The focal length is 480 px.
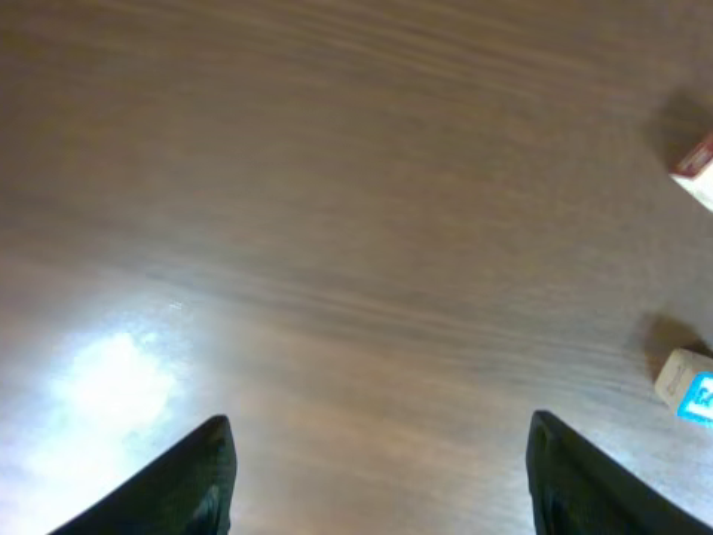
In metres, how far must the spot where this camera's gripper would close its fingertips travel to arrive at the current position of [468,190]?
0.207

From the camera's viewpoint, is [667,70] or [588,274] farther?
[588,274]

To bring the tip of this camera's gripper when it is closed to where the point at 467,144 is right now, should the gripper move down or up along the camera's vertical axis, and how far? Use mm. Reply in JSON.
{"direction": "up", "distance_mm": 103}

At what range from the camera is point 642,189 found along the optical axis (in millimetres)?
257

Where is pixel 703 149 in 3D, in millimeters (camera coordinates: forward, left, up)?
(238, -179, 61)

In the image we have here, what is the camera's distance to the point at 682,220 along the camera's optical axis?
257 mm

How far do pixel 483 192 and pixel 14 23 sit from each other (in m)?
0.303

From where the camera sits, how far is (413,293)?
300 mm

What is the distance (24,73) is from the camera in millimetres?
312

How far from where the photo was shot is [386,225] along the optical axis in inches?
11.47

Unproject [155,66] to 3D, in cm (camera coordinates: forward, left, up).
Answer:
(29.4, 12.0, 12.0)

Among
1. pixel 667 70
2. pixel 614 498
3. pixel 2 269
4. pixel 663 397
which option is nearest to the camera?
pixel 614 498

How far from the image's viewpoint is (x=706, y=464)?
292 millimetres

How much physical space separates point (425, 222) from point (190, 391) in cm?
20.8

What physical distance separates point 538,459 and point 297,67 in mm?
251

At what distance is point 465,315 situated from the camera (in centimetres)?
29.7

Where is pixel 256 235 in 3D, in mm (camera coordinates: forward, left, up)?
(310, 63, 20)

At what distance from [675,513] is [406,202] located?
0.239 m

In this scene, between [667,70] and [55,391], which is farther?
[55,391]

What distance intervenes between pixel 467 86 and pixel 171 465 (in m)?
0.245

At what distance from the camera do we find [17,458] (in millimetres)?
402

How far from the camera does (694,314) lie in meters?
0.269

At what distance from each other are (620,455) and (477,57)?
263 mm

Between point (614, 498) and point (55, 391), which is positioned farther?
point (55, 391)

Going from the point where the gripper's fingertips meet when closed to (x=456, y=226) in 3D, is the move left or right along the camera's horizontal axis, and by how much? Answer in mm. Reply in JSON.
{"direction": "right", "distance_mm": 55}

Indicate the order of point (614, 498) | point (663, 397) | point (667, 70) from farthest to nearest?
point (663, 397) → point (667, 70) → point (614, 498)

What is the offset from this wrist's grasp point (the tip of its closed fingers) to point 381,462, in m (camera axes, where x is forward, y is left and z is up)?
(0.243, -0.013, -0.103)
